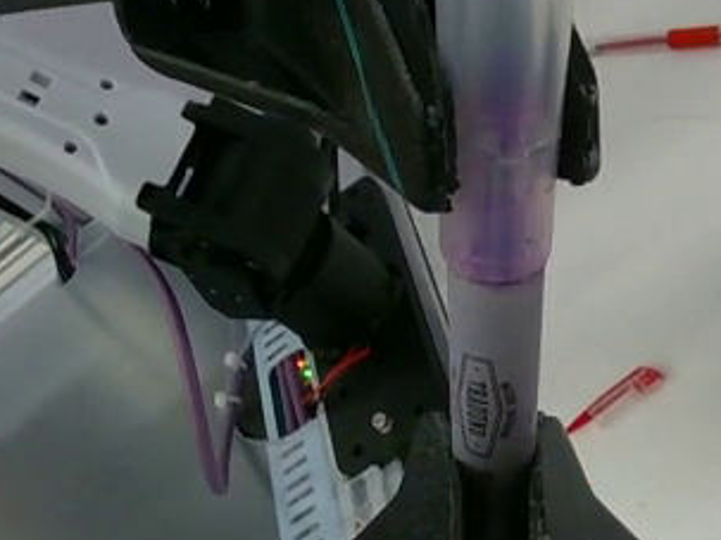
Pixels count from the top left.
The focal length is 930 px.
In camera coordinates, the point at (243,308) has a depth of 47.4 centimetres.
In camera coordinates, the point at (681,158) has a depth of 45.7 centimetres.
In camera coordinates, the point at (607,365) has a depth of 42.3 centimetres.
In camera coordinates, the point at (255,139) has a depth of 44.9 centimetres.
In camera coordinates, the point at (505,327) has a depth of 10.5 centimetres.
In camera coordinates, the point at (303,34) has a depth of 11.9 centimetres.
